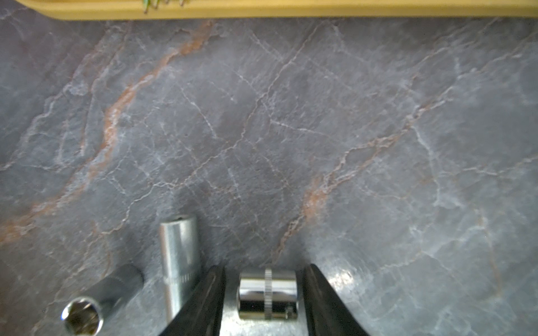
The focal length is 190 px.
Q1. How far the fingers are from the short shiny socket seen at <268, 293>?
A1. 12 millimetres

